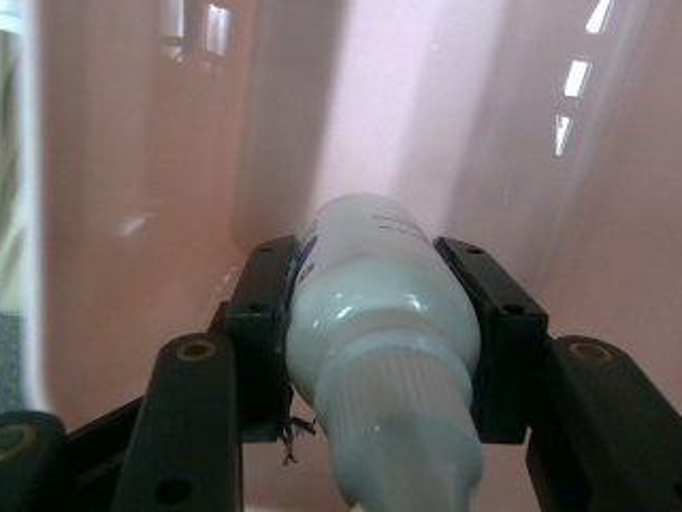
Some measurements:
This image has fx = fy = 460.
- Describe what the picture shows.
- A black gripper holds a white bottle with a ribbed cap in front of a glossy pink surface that looks like the inside of a bin.
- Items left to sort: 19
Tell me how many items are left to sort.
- There are 19 items left to sort.
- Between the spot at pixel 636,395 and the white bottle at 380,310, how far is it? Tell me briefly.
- Best guess: 36 mm.
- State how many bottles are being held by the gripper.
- One bottle.
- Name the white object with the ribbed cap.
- A plastic bottle.
